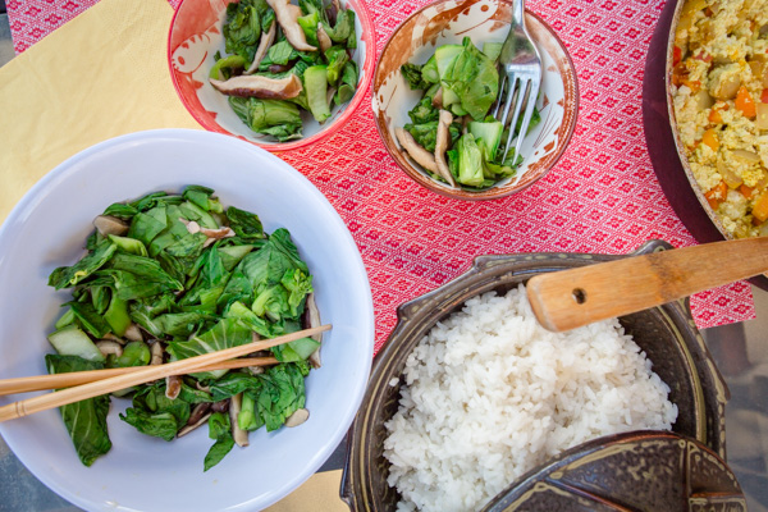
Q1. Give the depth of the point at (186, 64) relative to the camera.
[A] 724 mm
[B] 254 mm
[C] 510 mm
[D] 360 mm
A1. [C] 510 mm

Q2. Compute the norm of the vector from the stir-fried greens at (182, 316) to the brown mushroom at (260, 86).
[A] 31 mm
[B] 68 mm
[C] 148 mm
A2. [C] 148 mm

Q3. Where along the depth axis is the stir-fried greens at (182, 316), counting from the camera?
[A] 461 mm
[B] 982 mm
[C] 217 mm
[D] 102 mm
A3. [A] 461 mm

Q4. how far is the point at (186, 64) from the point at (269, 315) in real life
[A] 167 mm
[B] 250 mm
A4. [A] 167 mm

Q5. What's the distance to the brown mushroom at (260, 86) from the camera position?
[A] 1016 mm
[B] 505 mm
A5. [B] 505 mm

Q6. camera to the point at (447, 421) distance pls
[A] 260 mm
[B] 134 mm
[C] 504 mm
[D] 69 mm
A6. [C] 504 mm

